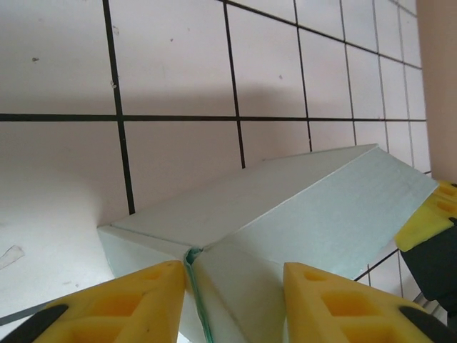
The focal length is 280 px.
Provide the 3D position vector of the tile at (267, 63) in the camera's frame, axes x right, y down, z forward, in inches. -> (1.5, -4.1, 10.5)
